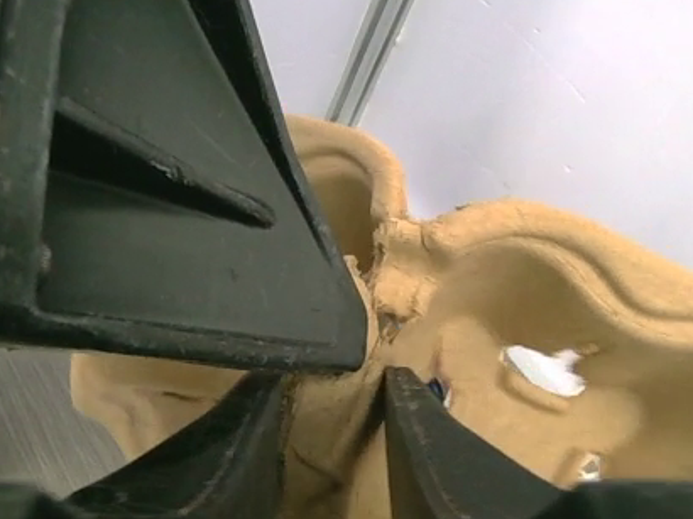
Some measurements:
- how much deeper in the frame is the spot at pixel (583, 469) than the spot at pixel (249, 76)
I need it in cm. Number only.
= 6.6
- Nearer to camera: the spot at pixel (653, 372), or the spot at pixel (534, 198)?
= spot at pixel (653, 372)
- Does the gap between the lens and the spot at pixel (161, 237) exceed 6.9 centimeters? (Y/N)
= Y
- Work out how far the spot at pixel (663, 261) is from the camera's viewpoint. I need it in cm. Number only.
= 15.5
